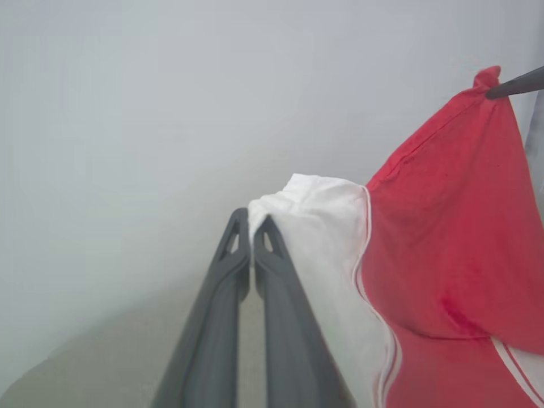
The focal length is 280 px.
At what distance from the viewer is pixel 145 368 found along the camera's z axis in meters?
0.380

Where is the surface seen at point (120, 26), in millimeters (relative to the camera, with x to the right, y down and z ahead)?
(-252, -297, 440)

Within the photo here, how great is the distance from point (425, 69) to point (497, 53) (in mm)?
275

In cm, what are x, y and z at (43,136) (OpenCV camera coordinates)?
(-39.9, -11.9, 46.4)

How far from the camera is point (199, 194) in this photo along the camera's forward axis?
24.05 inches

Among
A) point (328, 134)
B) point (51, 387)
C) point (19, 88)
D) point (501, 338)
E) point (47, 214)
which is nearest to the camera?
point (501, 338)

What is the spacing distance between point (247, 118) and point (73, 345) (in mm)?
511

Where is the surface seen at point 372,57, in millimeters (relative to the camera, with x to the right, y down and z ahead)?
(231, -338, 628)

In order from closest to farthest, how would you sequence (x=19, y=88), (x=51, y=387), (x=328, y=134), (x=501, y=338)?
(x=501, y=338), (x=51, y=387), (x=19, y=88), (x=328, y=134)

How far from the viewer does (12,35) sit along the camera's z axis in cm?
39.2

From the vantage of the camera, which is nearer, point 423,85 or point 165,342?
point 165,342

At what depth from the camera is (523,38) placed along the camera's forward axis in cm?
77.5

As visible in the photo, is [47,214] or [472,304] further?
[47,214]

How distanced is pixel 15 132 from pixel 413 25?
2.780 ft

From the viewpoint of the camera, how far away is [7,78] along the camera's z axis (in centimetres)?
41.2

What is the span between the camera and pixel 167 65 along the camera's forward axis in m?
0.488

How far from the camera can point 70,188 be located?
51.4 centimetres

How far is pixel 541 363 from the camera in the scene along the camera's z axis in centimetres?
29.0

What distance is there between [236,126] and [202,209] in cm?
19.9

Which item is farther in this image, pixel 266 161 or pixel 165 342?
pixel 266 161

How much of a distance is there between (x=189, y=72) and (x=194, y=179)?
8.40 inches

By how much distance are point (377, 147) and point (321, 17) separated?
1.134ft

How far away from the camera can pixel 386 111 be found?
0.702m
